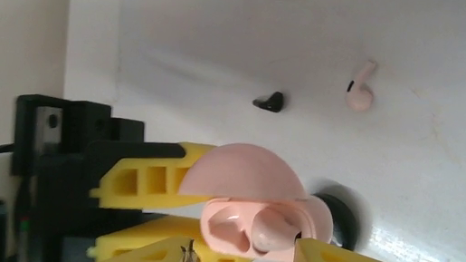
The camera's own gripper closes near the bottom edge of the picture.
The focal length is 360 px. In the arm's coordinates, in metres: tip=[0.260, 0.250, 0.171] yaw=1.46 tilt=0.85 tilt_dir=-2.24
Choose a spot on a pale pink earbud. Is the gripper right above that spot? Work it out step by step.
Pale pink earbud: at (358, 98)
Spot straight below the gripper: (297, 231)
Gap right in the picture ≈ -0.043 m, ignoring height (the point only appears right of the landing spot because of the viewpoint)
Gap up in the picture ≈ 0.044 m
Picture right, in the arm's axes = (cos(yaw), sin(yaw)) = (cos(1.46), sin(1.46)) = (0.111, 0.994)
Picture up, in the arm's axes = (-sin(yaw), cos(yaw)) = (-0.994, 0.111)
Move = gap right × picture right + gap up × picture up = -0.043 × (0.111, 0.994) + 0.044 × (-0.994, 0.111) = (-0.049, -0.038) m
Goal = tip + move = (0.260, 0.250) + (-0.049, -0.038) = (0.211, 0.212) m
Length of the move = √((-0.049)² + (-0.038)²) = 0.062 m
Lined up (within 0.02 m)? 0.062 ≥ 0.02, so no
